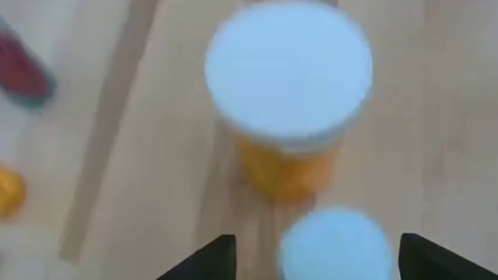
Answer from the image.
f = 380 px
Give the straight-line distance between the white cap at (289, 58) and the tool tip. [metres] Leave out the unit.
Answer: 0.052
